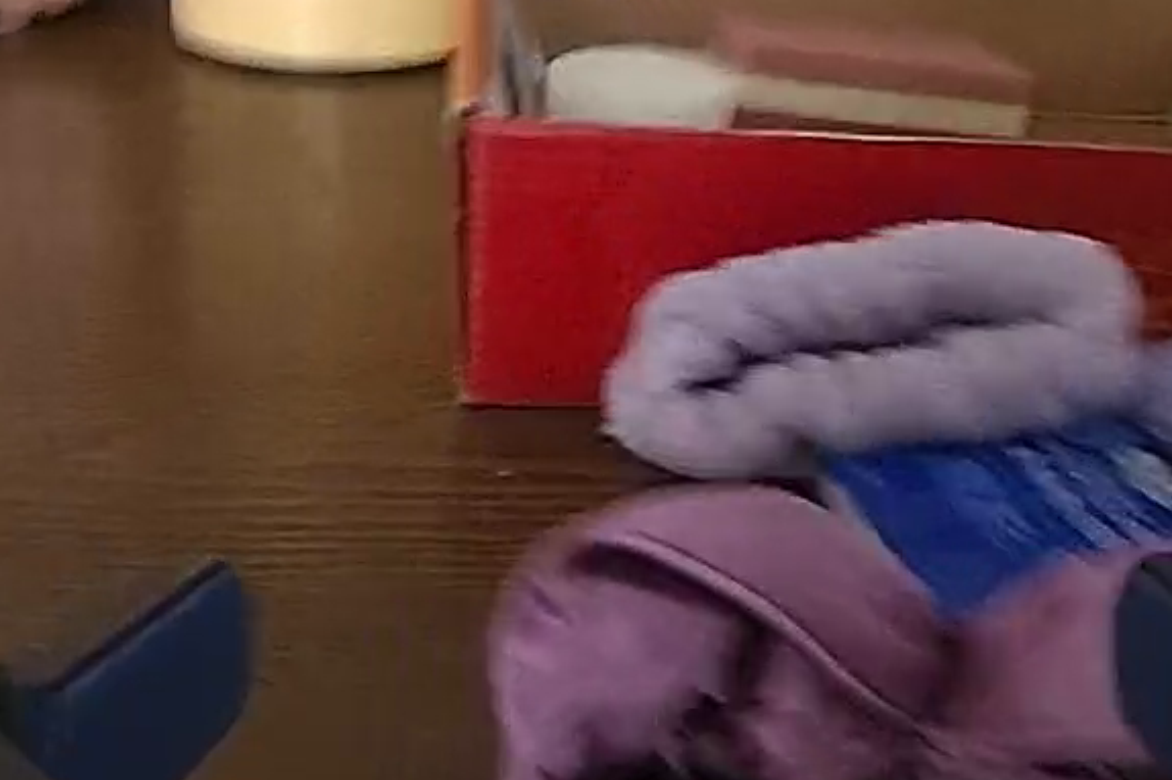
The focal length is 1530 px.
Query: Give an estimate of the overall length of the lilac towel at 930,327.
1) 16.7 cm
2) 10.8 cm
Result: 2
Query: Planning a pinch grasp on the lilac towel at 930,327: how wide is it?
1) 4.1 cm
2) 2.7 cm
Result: 1
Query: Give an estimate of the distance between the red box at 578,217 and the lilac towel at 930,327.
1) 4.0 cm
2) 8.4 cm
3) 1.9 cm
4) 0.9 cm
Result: 2
